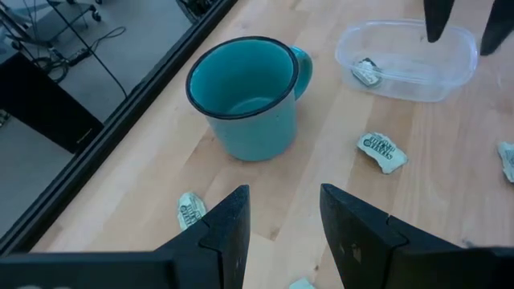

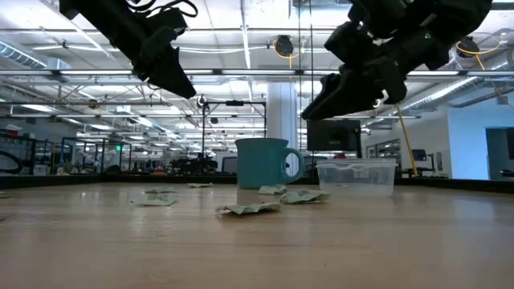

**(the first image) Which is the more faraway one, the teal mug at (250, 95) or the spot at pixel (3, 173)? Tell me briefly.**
The spot at pixel (3, 173) is more distant.

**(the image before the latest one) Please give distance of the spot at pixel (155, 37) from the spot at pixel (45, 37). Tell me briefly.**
Around 912 mm.

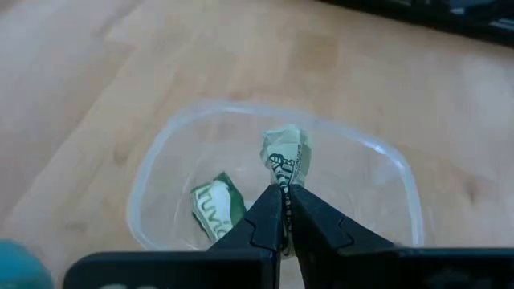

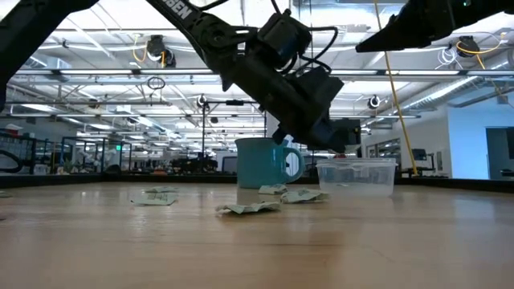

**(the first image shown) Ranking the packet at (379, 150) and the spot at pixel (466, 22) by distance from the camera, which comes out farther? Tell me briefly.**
That would be the spot at pixel (466, 22).

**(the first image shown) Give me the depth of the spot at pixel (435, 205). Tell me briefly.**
Looks like 249 mm.

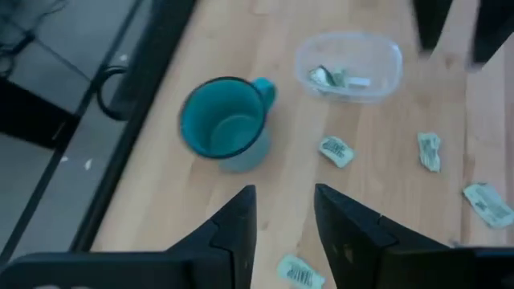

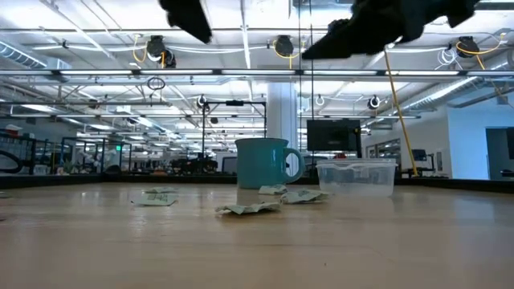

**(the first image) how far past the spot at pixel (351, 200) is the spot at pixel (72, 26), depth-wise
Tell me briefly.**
That's about 2138 mm.

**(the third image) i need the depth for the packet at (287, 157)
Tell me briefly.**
It's about 114 mm away.

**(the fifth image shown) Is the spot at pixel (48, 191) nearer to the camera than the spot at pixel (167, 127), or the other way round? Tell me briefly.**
The spot at pixel (167, 127), I think.

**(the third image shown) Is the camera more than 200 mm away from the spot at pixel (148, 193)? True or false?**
False.

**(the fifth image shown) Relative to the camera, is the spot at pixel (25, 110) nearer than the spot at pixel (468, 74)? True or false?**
False.

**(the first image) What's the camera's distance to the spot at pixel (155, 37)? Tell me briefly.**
Depth: 2057 mm.

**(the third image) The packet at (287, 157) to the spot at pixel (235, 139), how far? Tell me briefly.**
91 mm

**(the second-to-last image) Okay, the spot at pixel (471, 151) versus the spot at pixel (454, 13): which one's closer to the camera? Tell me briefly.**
It looks like the spot at pixel (471, 151) is nearer.

